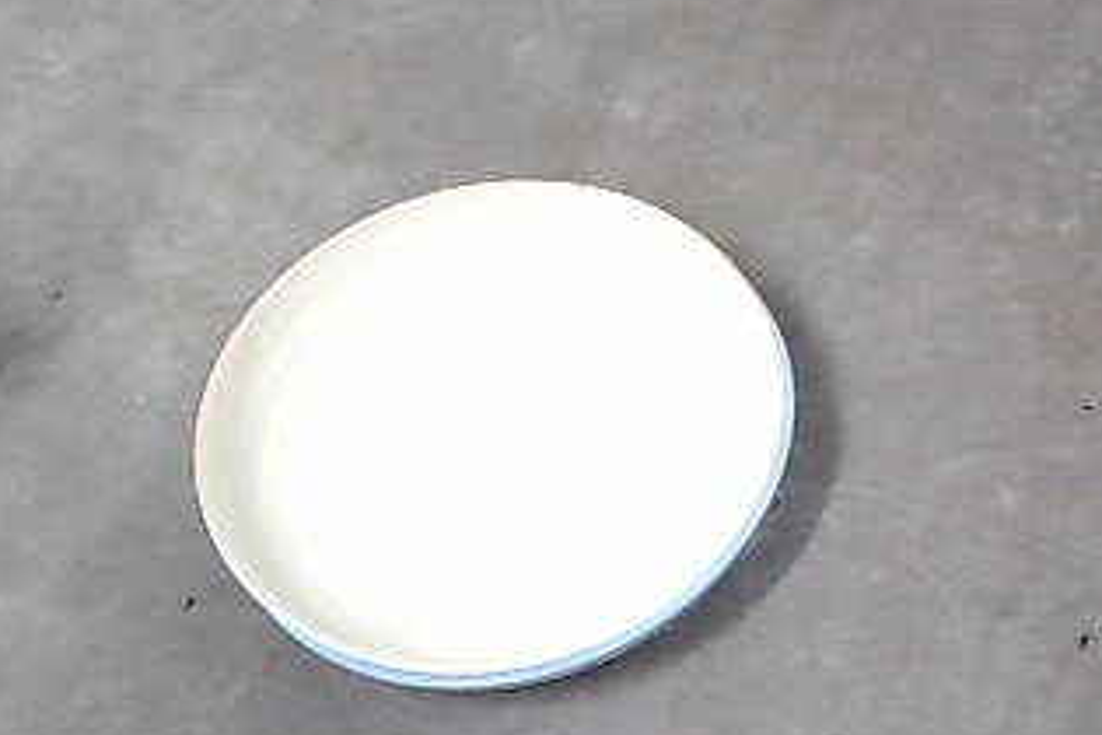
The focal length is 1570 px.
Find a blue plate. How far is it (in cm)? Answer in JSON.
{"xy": [732, 533], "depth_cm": 49.9}
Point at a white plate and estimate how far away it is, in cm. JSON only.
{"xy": [491, 421], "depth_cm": 54.8}
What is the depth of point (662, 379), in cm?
53.8
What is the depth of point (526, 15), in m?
0.683
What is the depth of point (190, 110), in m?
0.699
